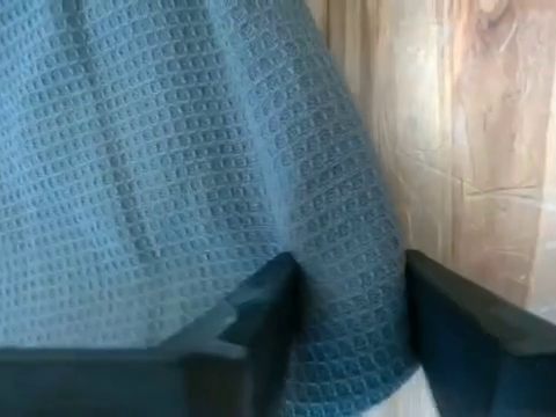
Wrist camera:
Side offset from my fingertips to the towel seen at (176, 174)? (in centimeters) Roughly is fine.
6 to the left

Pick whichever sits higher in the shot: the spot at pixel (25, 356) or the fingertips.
the fingertips

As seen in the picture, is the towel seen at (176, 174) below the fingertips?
no

